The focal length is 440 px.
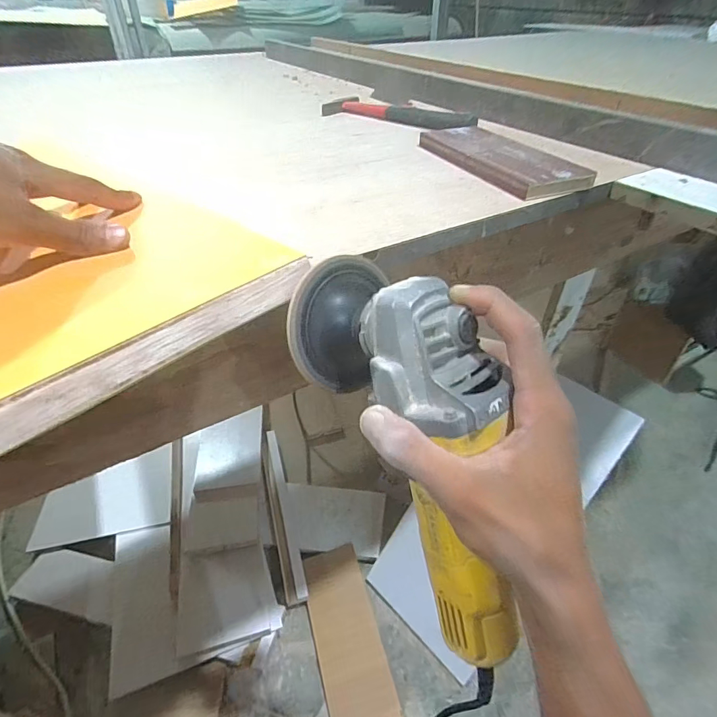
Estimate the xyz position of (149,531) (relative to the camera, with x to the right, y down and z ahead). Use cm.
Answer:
(-46.4, 38.4, 97.7)

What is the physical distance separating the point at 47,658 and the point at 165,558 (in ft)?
0.803

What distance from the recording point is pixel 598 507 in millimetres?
1030

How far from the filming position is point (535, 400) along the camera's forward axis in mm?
219

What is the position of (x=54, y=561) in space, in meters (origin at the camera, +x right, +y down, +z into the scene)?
(-0.651, 0.435, 0.943)

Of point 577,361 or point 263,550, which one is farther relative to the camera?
point 577,361

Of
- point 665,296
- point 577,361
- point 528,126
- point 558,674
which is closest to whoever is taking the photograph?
point 558,674

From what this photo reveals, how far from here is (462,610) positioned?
0.903ft

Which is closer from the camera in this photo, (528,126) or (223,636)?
(528,126)

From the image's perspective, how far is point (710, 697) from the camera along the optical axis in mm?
769

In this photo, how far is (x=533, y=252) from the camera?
58.2 cm

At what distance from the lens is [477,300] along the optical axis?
231 mm

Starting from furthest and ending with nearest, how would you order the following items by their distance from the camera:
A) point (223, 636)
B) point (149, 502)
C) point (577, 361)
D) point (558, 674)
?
point (577, 361) > point (149, 502) > point (223, 636) > point (558, 674)

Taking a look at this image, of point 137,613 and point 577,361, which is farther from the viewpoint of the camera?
point 577,361

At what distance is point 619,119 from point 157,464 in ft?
3.670

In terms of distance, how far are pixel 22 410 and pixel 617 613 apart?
1.072 m

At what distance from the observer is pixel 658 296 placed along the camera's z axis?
4.082 feet

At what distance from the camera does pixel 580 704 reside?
0.720 ft

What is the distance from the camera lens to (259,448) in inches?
43.78

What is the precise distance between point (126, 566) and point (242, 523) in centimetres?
25.9

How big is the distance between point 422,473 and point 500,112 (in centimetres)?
60.6

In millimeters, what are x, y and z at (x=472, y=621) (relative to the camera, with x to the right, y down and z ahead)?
(72, 165, 276)

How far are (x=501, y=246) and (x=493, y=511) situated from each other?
0.408 m
